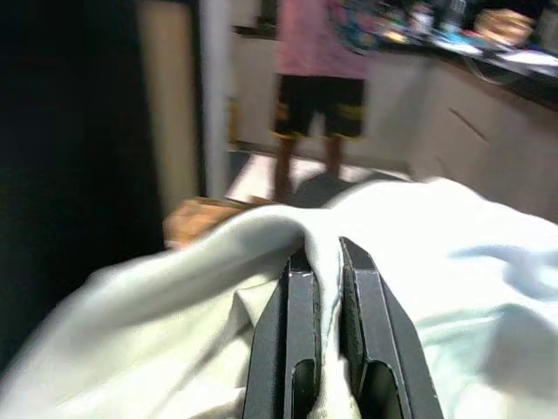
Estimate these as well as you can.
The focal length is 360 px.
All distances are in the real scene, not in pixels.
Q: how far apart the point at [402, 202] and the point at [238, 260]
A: Approx. 7.4 centimeters
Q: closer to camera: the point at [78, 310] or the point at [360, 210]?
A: The point at [78, 310]
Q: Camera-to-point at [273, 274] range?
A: Approx. 10.3 centimeters
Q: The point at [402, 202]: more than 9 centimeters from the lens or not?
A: Yes
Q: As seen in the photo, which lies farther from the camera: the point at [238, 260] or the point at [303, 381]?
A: The point at [238, 260]
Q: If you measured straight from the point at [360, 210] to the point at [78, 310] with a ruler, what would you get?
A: Approx. 9.9 centimeters
